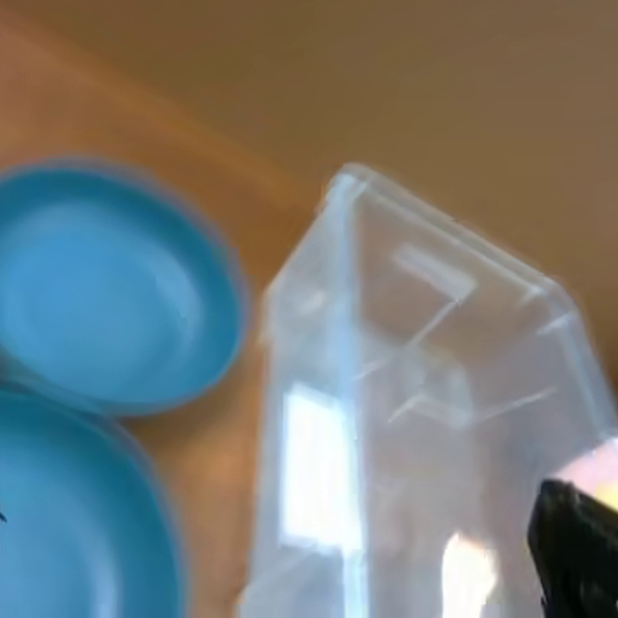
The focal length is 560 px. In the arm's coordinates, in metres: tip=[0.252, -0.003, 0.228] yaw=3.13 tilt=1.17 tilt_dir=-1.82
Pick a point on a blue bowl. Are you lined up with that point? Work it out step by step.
Blue bowl: at (100, 306)
Spot straight below the gripper: below the picture
Error right in the picture ≈ 0.006 m
Error up in the picture ≈ 0.219 m
Picture right, in the arm's axes = (cos(yaw), sin(yaw)) = (cos(3.13), sin(3.13)) = (-1.000, 0.012)
Picture up, in the arm's axes = (-sin(yaw), cos(yaw)) = (-0.012, -1.000)
Move = error right × picture right + error up × picture up = 0.006 × (-1.000, 0.012) + 0.219 × (-0.012, -1.000) = (-0.009, -0.219) m
Target = tip + move = (0.252, -0.003) + (-0.009, -0.219) = (0.243, -0.222) m
Length of the move = √((-0.009)² + (-0.219)²) = 0.219 m
Lined up (within 0.02 m)? 0.219 ≥ 0.02, so no
